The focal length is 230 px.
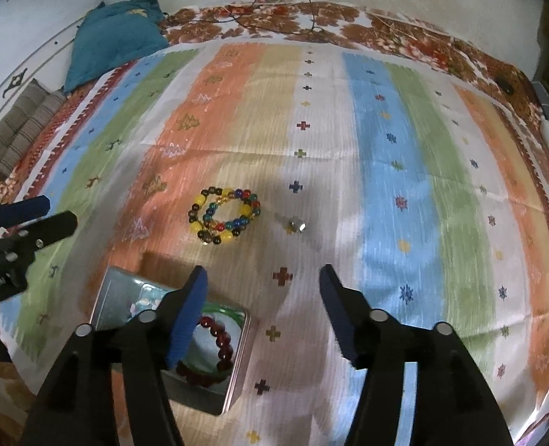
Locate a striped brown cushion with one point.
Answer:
(20,133)

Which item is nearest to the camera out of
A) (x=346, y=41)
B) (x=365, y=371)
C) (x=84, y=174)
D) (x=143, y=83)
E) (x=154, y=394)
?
(x=154, y=394)

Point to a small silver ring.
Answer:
[297,225]

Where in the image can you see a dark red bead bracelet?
(219,341)

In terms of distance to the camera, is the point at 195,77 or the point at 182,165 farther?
the point at 195,77

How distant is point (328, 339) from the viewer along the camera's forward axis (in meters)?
0.197

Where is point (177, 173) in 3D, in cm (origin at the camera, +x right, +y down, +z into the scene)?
(-13.4, -6.8, 29.9)

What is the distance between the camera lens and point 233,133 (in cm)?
33.2

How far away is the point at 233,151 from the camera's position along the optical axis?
0.316 m

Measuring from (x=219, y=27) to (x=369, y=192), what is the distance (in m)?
0.727

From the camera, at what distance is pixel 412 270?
232mm

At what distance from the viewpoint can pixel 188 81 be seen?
0.409 meters

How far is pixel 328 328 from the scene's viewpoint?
0.203 metres

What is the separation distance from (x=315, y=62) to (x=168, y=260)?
1.622 ft

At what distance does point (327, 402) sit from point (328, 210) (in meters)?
0.209

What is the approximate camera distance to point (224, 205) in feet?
0.907

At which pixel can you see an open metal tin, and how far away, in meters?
(239,350), 0.152 meters

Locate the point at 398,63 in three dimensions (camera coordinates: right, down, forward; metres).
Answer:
(0.341, -0.426, 0.457)

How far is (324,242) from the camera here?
25.0cm

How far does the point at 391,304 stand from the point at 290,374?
12.5 cm

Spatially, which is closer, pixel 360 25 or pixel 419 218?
pixel 419 218
